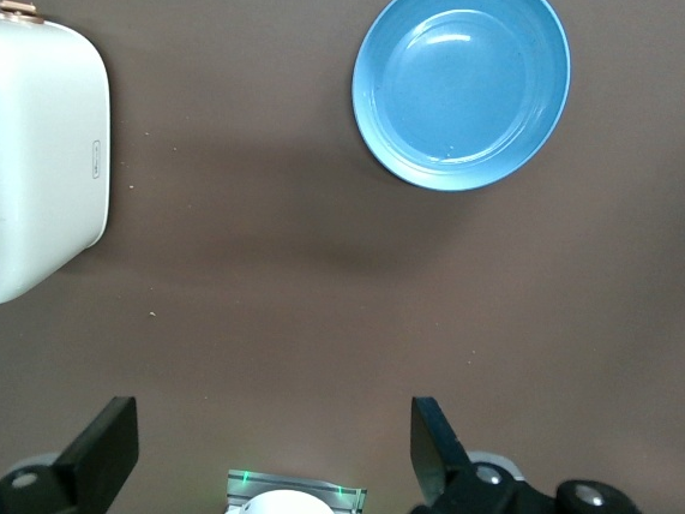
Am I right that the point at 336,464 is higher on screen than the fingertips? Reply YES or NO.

NO.

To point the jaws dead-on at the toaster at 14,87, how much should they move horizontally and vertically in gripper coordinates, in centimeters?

It's 19.6 centimeters left and 14.9 centimeters up in the gripper's frame.

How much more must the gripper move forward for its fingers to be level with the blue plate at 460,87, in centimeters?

Still 30.1 centimeters.

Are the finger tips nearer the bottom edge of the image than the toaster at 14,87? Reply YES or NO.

YES.

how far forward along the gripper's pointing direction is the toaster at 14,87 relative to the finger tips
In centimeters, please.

Around 17.5 centimeters forward.

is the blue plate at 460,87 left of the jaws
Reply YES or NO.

NO

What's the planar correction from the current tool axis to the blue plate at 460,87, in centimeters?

You'd move 16.0 centimeters right and 17.6 centimeters up.

